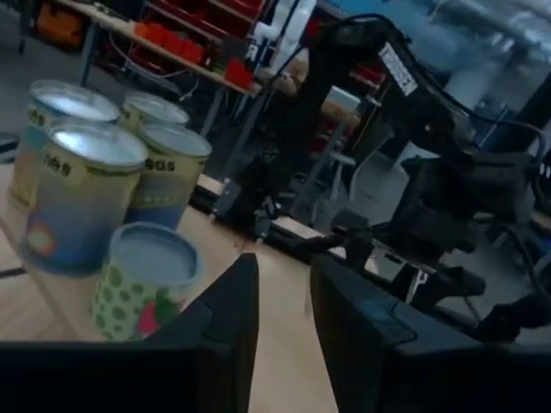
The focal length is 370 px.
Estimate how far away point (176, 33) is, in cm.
278.7
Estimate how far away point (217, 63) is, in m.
2.813
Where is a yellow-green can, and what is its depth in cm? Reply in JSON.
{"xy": [179, 149], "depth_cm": 31.0}
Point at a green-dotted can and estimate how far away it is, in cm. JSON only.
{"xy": [152, 270], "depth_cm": 23.5}
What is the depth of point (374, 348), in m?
0.064
